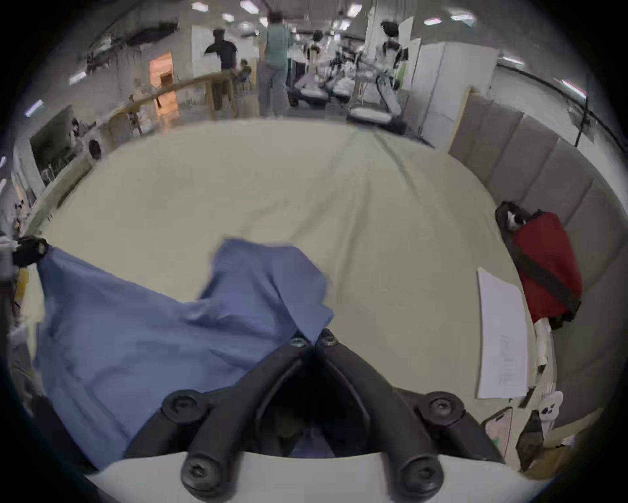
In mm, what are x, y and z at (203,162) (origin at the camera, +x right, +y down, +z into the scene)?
(-273, -220, 373)

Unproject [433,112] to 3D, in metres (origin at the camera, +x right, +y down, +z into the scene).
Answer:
(1.738, -2.037, 1.828)

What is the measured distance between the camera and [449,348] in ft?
0.55

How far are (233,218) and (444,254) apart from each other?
33.6 cm

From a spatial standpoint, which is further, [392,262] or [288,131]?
[288,131]

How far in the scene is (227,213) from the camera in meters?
0.27

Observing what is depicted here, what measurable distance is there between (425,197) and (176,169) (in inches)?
23.48

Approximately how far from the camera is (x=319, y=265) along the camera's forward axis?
0.22 metres

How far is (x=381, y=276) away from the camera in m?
0.22

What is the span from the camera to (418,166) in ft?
1.48

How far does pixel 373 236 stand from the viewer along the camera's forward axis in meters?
0.26

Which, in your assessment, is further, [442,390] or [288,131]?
[288,131]

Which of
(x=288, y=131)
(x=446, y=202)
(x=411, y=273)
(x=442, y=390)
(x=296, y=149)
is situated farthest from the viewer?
(x=288, y=131)

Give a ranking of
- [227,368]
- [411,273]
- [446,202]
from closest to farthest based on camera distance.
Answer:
[227,368]
[411,273]
[446,202]

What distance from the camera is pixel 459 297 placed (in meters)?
0.21

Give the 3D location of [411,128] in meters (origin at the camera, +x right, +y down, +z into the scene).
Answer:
(1.680, -2.122, 2.456)

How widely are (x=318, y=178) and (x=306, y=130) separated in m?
0.34

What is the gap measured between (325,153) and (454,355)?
47.7 cm

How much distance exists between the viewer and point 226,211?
0.27m

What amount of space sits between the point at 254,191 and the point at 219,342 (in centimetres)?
25.4

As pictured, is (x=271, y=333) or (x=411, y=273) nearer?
(x=271, y=333)

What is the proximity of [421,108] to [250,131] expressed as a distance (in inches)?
121.90

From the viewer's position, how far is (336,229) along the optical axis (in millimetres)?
263
